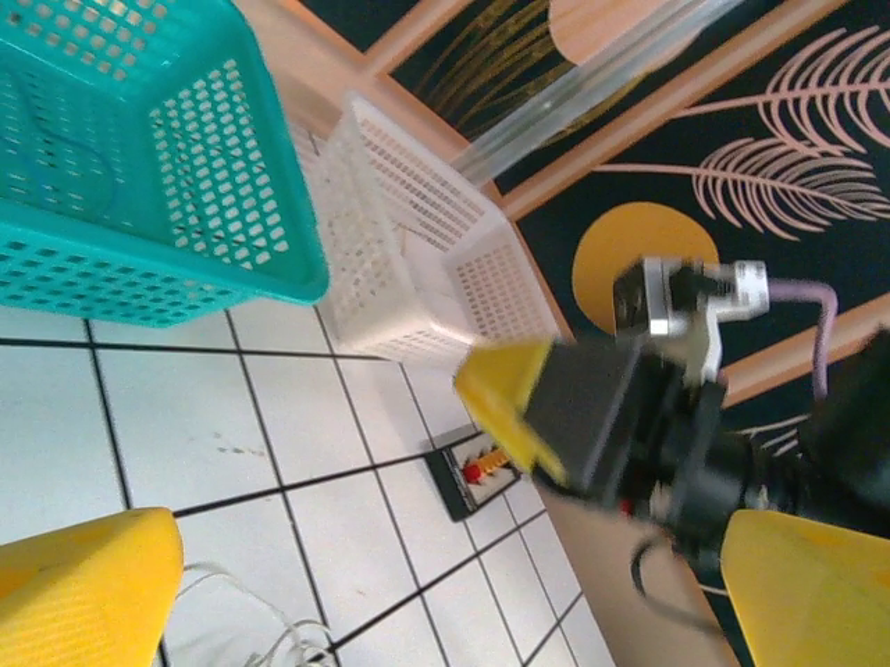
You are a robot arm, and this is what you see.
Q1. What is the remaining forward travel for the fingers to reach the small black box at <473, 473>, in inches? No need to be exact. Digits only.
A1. 13

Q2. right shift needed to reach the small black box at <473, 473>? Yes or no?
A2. yes

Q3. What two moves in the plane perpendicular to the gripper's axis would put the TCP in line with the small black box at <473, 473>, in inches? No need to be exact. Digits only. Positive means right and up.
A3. [1, -11]

